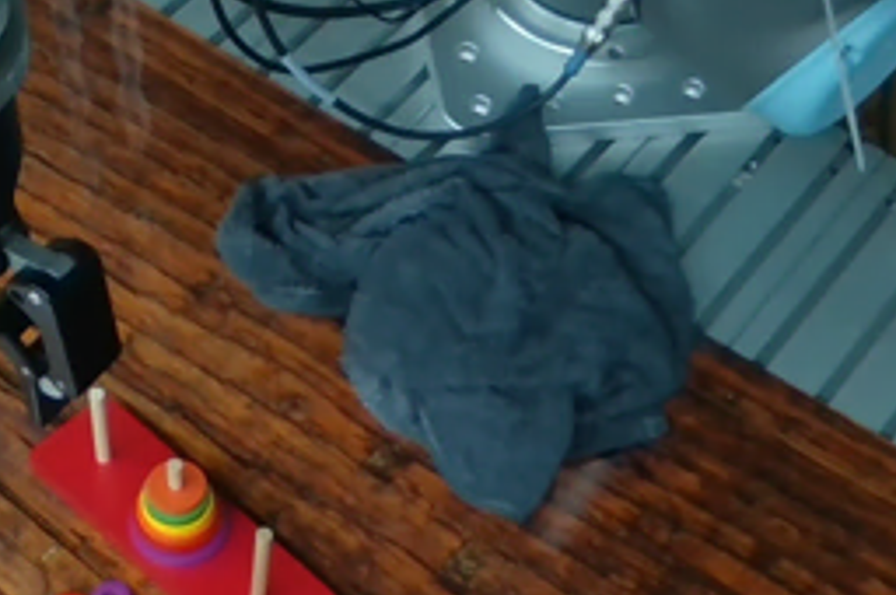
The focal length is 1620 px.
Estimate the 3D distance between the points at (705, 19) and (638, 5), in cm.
5.0
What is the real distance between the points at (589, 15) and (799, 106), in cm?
16.4
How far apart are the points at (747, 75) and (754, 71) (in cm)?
0.6
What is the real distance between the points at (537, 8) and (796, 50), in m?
0.191
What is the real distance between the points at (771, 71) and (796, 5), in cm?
4.5
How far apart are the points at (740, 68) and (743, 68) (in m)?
0.003
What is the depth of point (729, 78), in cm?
90.9
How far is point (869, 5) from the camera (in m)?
0.840
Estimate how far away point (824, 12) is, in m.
0.842
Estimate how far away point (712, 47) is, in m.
0.903
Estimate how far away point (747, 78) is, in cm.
89.5
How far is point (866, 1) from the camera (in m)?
0.838
